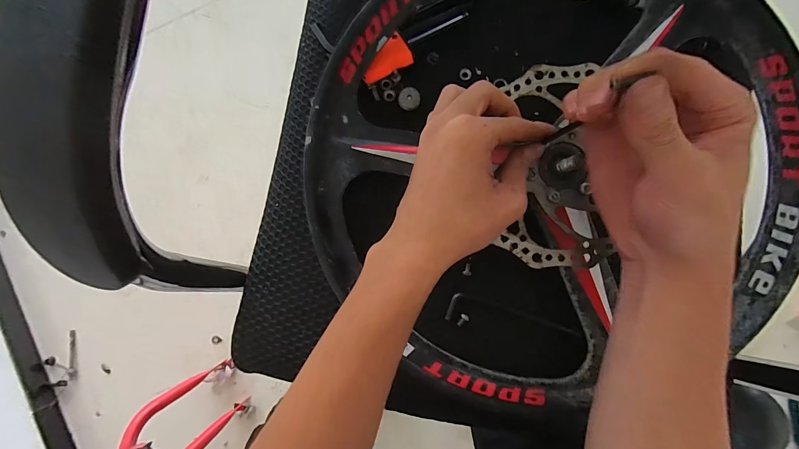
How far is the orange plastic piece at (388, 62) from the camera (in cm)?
32.8
